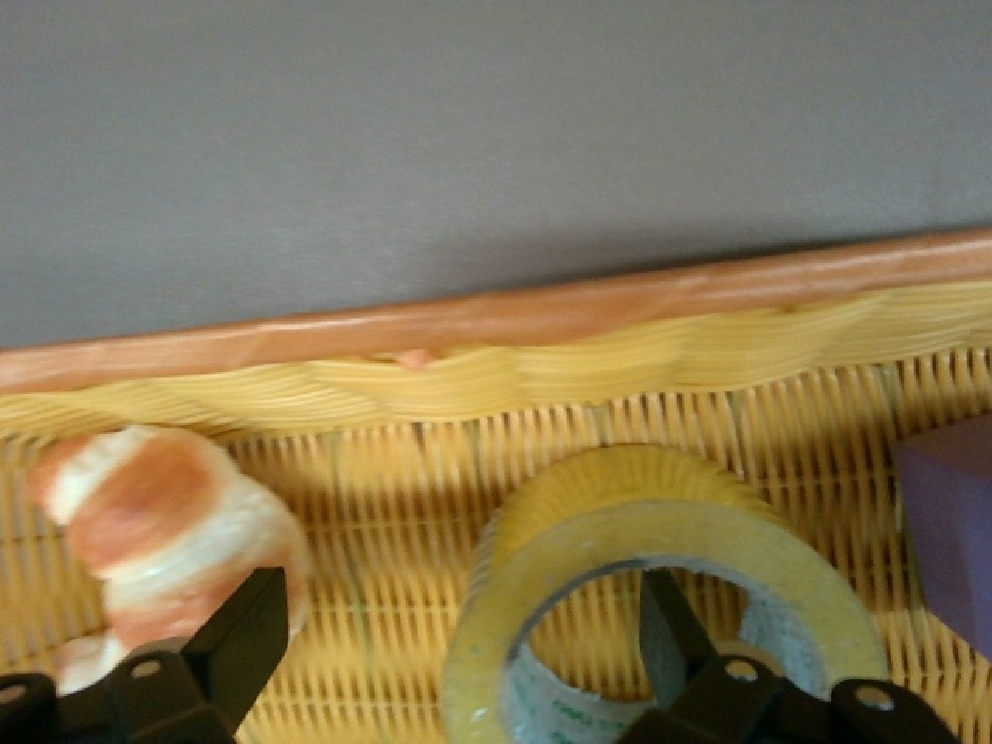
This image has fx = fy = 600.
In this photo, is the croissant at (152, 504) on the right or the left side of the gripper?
left
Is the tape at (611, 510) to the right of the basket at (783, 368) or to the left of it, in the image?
left
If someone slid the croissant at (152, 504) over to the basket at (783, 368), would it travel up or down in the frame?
up
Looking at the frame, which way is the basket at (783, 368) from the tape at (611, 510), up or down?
up
